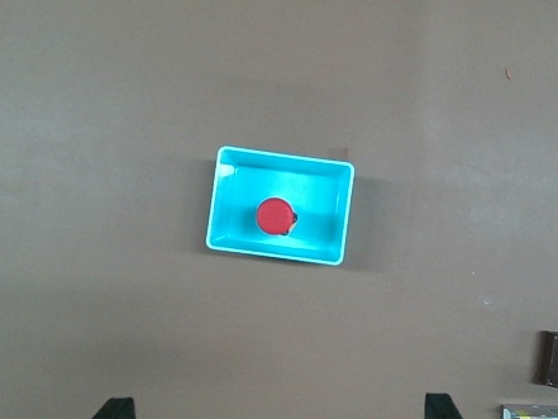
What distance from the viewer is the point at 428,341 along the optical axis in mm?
571

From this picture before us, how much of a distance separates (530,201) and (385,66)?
9.35 inches

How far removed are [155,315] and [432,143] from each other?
387 mm

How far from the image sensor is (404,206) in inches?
22.62

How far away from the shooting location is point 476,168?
0.570 metres

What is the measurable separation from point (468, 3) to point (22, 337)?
665 millimetres

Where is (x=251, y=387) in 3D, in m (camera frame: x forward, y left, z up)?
(0.583, 0.033, -0.213)

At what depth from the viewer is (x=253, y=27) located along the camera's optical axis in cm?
58.7

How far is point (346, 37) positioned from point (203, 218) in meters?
0.273

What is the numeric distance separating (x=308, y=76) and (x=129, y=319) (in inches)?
14.07

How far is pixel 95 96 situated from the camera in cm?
59.7

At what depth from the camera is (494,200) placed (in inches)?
22.37

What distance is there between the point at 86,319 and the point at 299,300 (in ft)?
0.833

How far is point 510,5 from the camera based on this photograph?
57.0cm

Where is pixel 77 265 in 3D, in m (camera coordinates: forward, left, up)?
(0.596, 0.238, -0.066)

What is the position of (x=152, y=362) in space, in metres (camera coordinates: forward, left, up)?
(0.590, 0.150, -0.183)

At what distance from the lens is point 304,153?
0.582 m

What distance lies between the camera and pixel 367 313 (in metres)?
0.576
